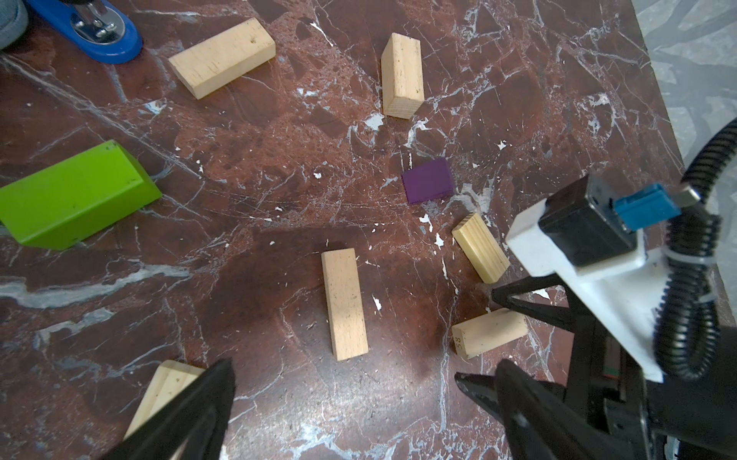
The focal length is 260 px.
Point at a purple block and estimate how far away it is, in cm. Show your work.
Position in the image: (427, 180)
Endpoints: (404, 188), (451, 174)
Size in pixels = √((451 − 404)² + (188 − 174)²) = 49 px
True size ≈ 4.3 cm
Distance from the camera = focal length × true size / size in pixels = 260 × 4.3 / 49 = 22.8 cm
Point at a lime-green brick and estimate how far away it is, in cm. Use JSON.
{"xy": [76, 194], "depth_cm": 14.2}
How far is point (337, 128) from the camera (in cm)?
23.4
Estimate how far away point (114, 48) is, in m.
0.179
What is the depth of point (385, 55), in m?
0.250
